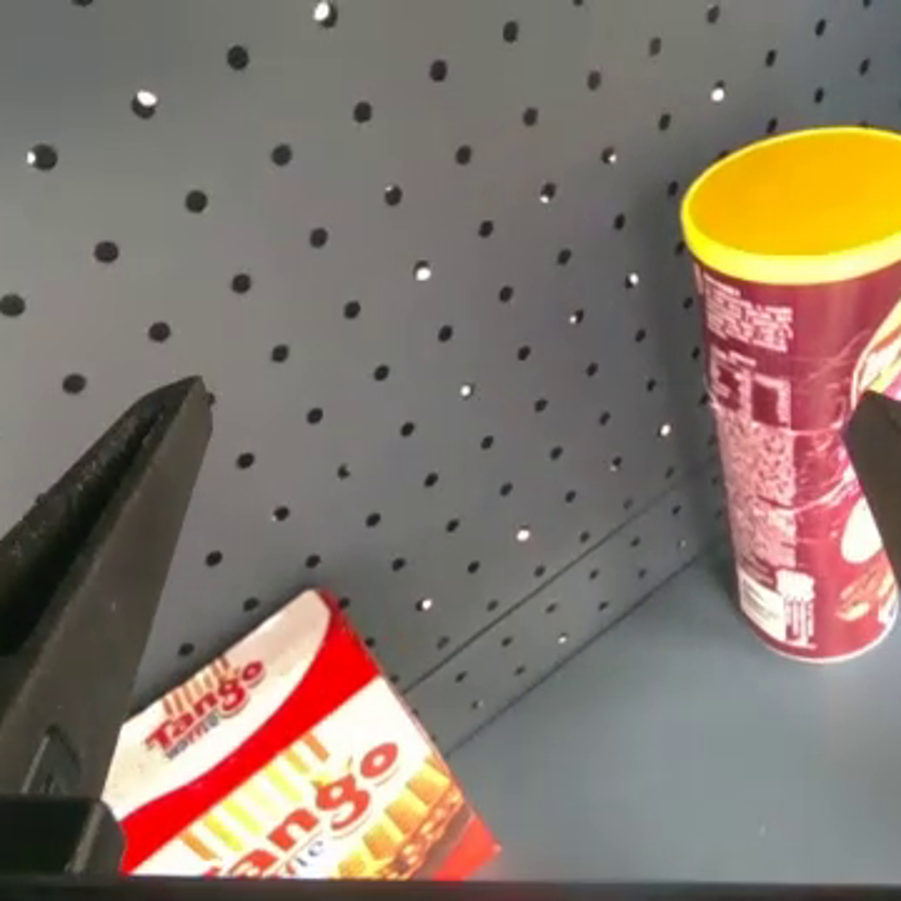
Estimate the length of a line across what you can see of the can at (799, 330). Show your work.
Real size ≈ 20.6 cm
Edge pixels: (761, 636), (824, 130)
Size in pixels = √((824 - 761)² + (636 - 130)²) = 510 px
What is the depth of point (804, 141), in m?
0.292
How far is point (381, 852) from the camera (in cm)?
30.6
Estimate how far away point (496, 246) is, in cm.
26.3
